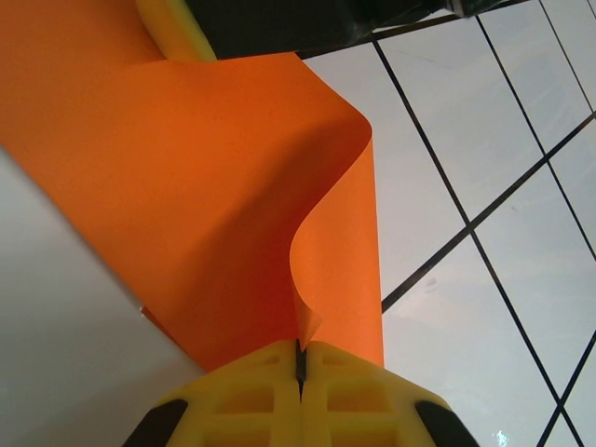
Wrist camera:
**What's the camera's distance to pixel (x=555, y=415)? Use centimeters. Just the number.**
17.6

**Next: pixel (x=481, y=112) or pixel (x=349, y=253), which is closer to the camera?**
pixel (x=349, y=253)

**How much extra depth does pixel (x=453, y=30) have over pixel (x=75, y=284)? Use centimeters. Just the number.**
11.4

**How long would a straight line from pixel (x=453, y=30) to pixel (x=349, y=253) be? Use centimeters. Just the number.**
16.9

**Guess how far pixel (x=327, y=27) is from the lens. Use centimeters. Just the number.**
7.7

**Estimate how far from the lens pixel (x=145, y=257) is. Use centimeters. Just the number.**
10.0

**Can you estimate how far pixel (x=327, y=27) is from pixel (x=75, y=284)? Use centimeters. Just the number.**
8.5

